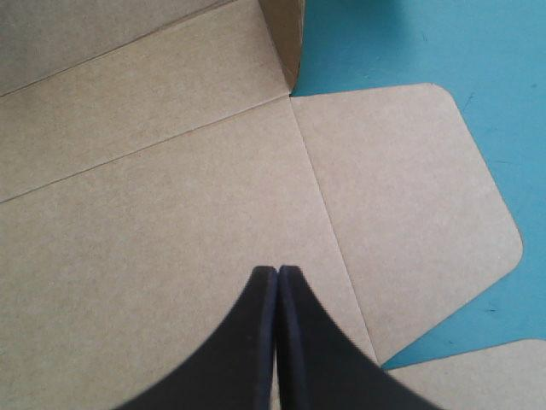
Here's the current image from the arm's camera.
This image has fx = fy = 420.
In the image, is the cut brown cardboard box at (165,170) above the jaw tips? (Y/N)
Y.
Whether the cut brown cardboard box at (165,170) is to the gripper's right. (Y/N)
N.
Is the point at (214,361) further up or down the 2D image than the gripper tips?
Down.
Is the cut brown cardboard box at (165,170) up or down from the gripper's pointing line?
down
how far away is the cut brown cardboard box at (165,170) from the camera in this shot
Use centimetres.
30.2
